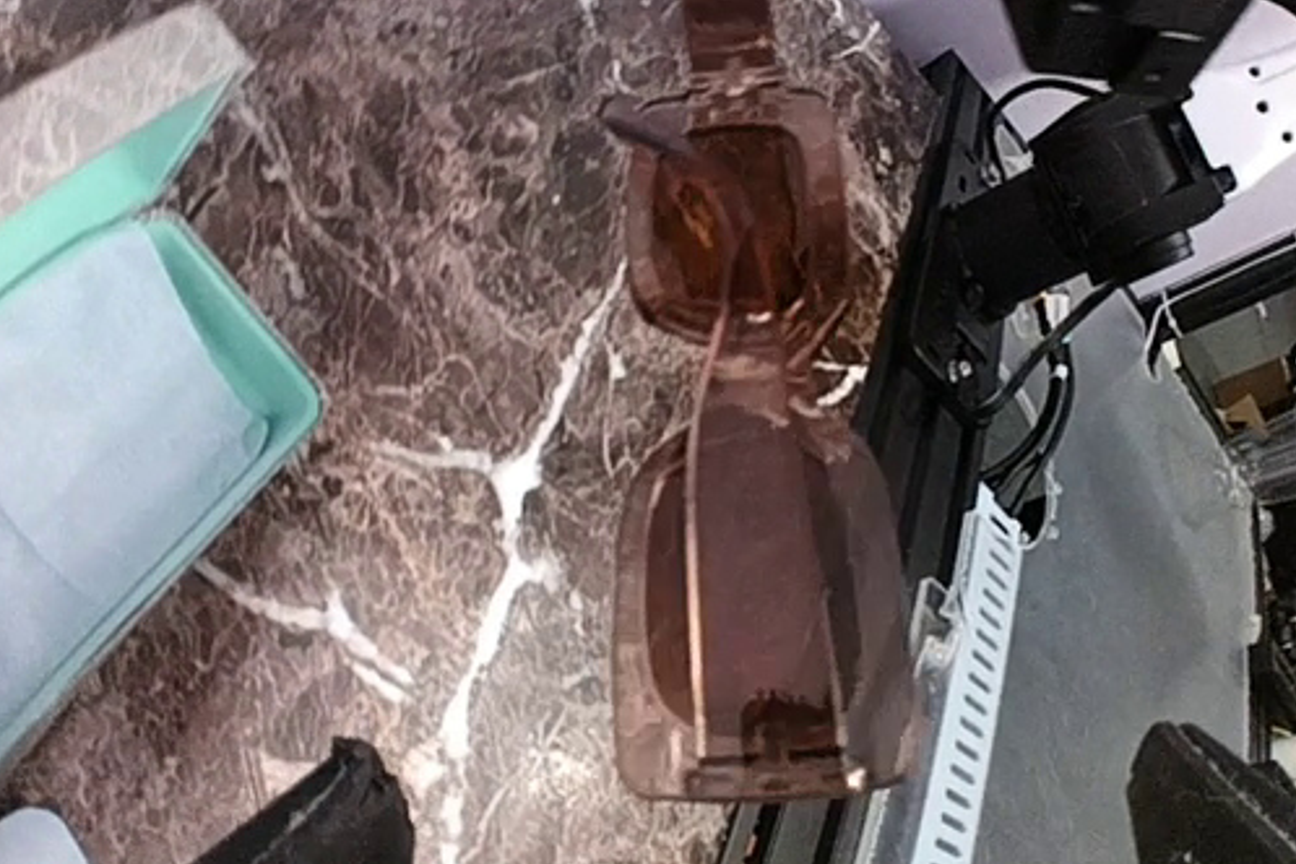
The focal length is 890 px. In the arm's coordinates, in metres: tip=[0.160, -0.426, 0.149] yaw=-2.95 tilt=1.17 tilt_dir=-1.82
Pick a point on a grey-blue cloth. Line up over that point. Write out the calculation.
Grey-blue cloth: at (94, 430)
Spot straight below the gripper: (661, 800)
Error right in the image ≈ -0.078 m
Error up in the image ≈ 0.062 m
Image right, in the arm's axes = (cos(yaw), sin(yaw)) = (cos(-2.95), sin(-2.95)) = (-0.982, -0.190)
Image up, in the arm's axes = (-sin(yaw), cos(yaw)) = (0.190, -0.982)
Move = error right * image right + error up * image up = -0.078 * (-0.982, -0.190) + 0.062 * (0.190, -0.982) = (0.088, -0.046) m
New position = tip + move = (0.160, -0.426) + (0.088, -0.046) = (0.248, -0.472) m
Distance to move = sqrt(0.088^2 + (-0.046)^2) = 0.099 m
Lined up before the move (within 0.02 m)? 0.099 >= 0.02, so no
